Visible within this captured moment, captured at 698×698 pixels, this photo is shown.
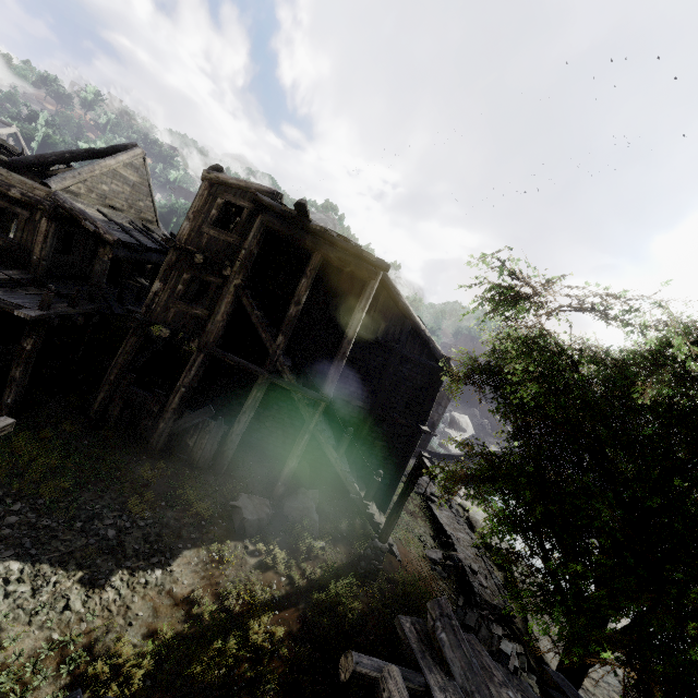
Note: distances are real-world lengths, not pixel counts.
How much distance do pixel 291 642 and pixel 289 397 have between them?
8.29 m

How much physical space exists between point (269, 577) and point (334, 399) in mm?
7043

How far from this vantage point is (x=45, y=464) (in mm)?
10148

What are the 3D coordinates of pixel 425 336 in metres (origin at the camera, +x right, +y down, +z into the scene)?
(3.46, -0.56, 15.70)

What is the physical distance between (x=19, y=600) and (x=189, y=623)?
3535 mm

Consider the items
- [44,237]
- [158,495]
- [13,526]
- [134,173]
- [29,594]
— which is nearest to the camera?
[29,594]

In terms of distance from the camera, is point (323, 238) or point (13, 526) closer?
point (13, 526)

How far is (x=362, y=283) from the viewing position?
15.1 m

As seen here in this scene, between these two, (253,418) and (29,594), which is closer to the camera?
(29,594)

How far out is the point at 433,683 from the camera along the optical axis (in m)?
4.44

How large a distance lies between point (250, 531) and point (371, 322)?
9.20 m

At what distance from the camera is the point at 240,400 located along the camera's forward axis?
14.9m

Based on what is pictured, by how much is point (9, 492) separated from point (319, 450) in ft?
32.9

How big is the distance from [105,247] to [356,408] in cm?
1159

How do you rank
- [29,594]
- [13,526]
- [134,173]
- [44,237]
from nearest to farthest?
[29,594], [13,526], [44,237], [134,173]

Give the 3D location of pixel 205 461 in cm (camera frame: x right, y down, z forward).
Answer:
(-524, 413, 1276)

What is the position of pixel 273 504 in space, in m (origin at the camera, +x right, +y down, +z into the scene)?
(-2.82, 5.79, 13.00)

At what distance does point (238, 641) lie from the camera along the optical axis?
27.3ft

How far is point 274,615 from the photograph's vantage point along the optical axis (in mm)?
9594

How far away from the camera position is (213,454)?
1276 centimetres

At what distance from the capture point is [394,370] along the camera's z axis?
15.7 m

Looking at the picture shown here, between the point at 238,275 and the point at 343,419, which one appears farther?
the point at 343,419

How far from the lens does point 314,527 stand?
12438mm
